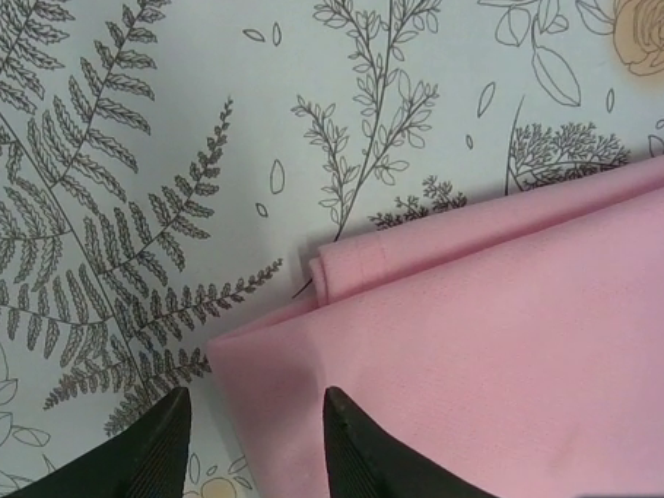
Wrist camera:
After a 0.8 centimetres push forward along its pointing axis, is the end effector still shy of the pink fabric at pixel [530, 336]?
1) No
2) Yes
2)
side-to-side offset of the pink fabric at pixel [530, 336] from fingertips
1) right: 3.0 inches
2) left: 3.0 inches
1)
